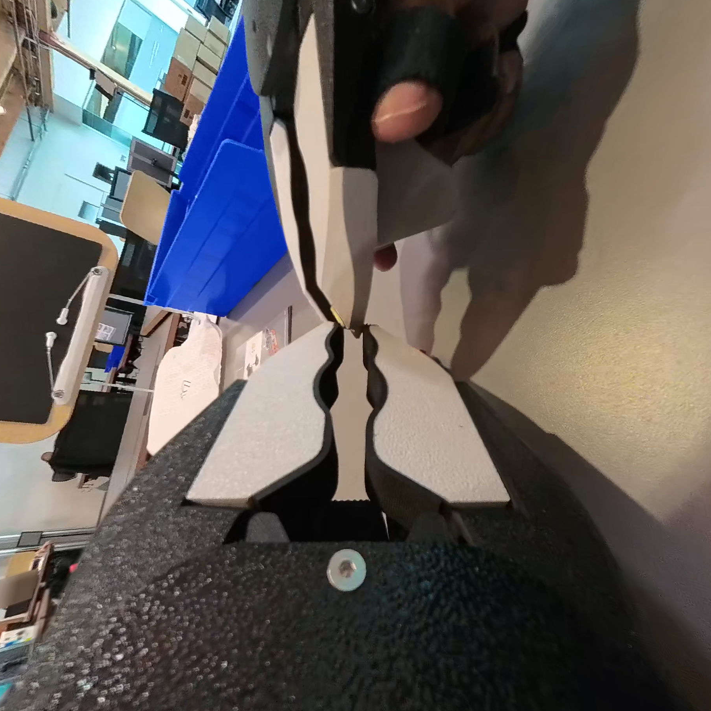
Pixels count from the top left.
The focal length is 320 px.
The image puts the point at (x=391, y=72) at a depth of 87 mm.
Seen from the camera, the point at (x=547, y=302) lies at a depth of 132 mm.
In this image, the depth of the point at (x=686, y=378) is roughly 97 mm.
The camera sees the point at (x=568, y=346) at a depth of 123 mm.
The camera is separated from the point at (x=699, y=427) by 93 mm.
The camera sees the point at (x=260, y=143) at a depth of 418 mm.
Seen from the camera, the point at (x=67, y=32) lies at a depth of 4927 mm.
